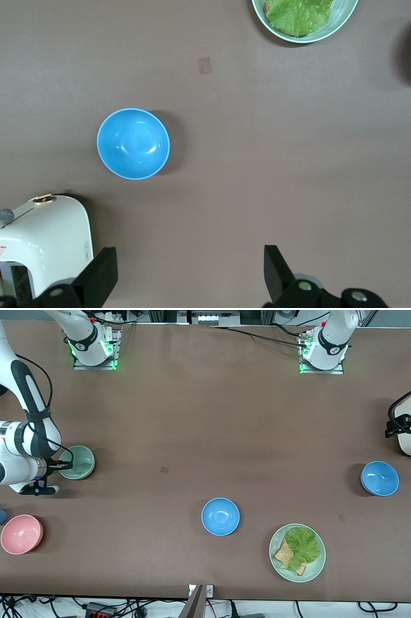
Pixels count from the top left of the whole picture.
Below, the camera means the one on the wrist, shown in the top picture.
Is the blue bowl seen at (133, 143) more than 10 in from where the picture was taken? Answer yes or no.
Yes.
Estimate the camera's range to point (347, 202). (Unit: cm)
54.4 cm.
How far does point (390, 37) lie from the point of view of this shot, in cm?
47.3 cm.
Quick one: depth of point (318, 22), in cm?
43.5 cm.
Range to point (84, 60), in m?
0.478 m.
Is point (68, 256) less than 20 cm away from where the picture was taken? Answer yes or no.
No.
